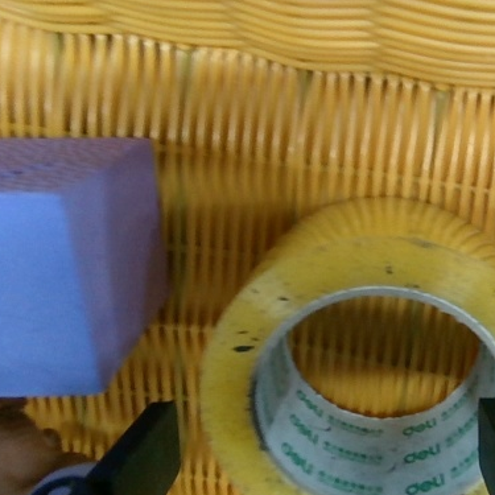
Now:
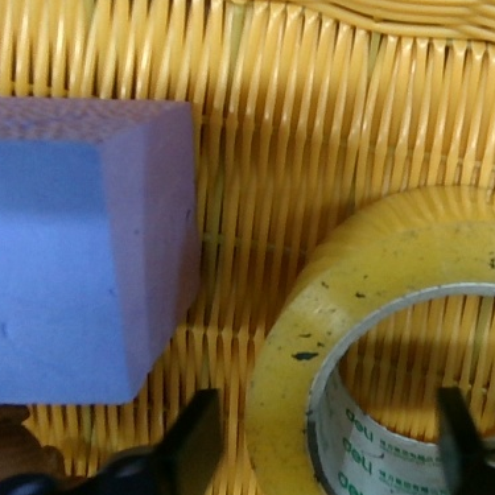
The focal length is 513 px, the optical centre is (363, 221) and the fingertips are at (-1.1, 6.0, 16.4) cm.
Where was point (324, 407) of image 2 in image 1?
[269, 389]
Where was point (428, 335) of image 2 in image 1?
[367, 323]
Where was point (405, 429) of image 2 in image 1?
[354, 406]
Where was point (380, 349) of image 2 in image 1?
[327, 337]
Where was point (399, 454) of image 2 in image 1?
[345, 427]
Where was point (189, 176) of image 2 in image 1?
[151, 200]
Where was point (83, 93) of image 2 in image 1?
[57, 129]
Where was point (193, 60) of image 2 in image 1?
[148, 98]
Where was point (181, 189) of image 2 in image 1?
[143, 213]
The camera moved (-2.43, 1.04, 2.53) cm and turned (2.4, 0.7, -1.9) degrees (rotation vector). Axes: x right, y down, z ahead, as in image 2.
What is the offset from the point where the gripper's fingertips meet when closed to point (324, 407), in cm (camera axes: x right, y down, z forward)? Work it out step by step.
In image 1: (269, 389)
Lens distortion: small
With the camera's turn undone = (269, 389) rotated by (-2.4, -0.7, 1.9) degrees = (255, 410)
Parallax in x = 255 − 324 = -69 px
Pixels from centre = 255 − 363 = -108 px
Depth = (focal length × move right − pixels from centre × move ahead) / parallax = (513 × (-2.43) − (-108) × 2.53) / (-69) = (-1246.59 − (-273.24)) / (-69) = -973.35 / (-69) = 14.1 cm
Right of the camera = (x − centre x) × depth / focal length = (324 − 363) × 14.1 / 513 = -1.1 cm
Down from the camera = (y − centre y) × depth / focal length = (407 − 221) × 14.1 / 513 = 5.1 cm
From the fingertips = (right, down, depth) − fingertips = (-1.1, 5.1, 14.1) − (-1.1, 6.0, 16.4) = (0.0, -0.9, -2.3) cm
Between the fingers? maybe
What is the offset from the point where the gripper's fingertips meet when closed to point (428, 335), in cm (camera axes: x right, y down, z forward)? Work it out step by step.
In image 1: (367, 323)
Lens distortion: small
With the camera's turn undone = (367, 323) rotated by (-2.4, -0.7, 1.9) degrees = (357, 346)
Parallax in x = 357 − 428 = -71 px
Pixels from centre = 357 − 363 = -6 px
Depth = (focal length × move right − pixels from centre × move ahead) / parallax = (513 × (-2.43) − (-6) × 2.53) / (-71) = (-1246.59 − (-15.18)) / (-71) = -1231.41 / (-71) = 17.3 cm
Right of the camera = (x − centre x) × depth / focal length = (428 − 363) × 17.3 / 513 = 2.2 cm
Down from the camera = (y − centre y) × depth / focal length = (335 − 221) × 17.3 / 513 = 3.8 cm
From the fingertips = (right, down, depth) − fingertips = (2.2, 3.8, 17.3) − (-1.1, 6.0, 16.4) = (3.3, -2.2, 0.9) cm
Between the fingers? no
